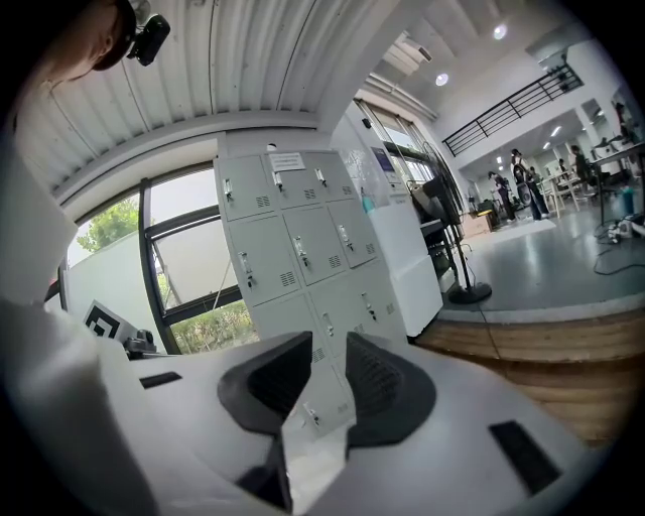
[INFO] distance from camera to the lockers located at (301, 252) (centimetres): 82.2
